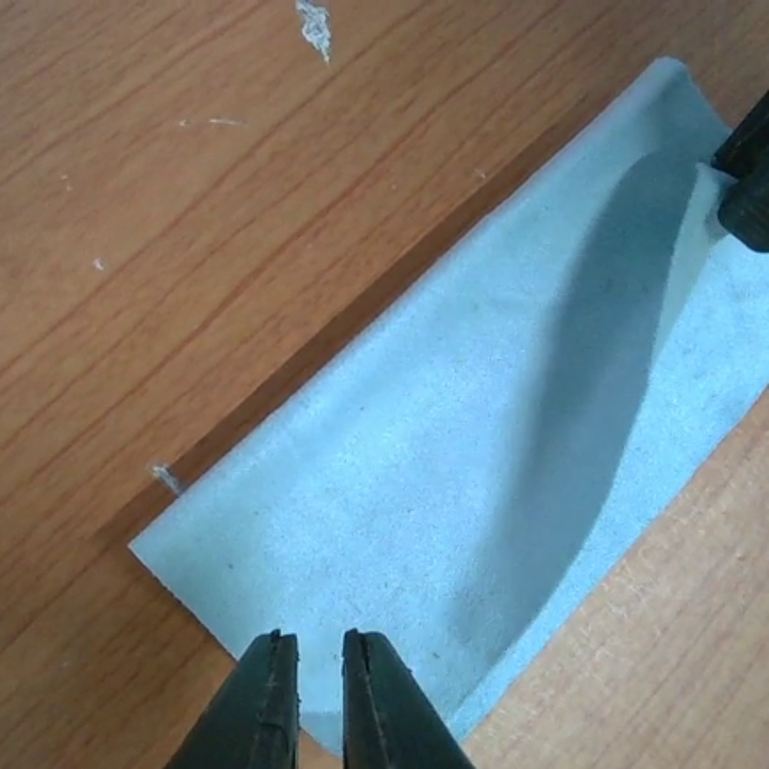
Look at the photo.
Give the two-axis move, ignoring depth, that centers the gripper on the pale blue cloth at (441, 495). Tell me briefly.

Jog 23 mm to the right and 5 mm up.

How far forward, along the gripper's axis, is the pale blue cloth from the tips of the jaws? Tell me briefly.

41 mm.

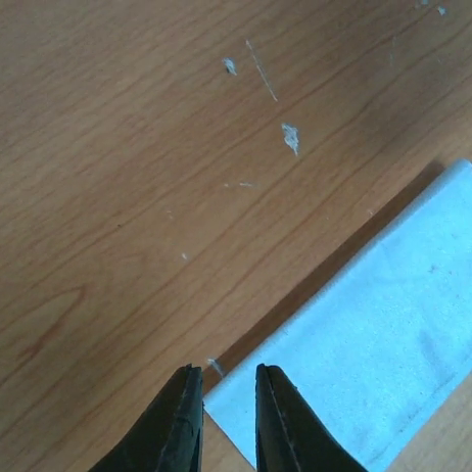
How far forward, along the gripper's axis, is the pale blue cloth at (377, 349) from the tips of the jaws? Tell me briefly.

51 mm.

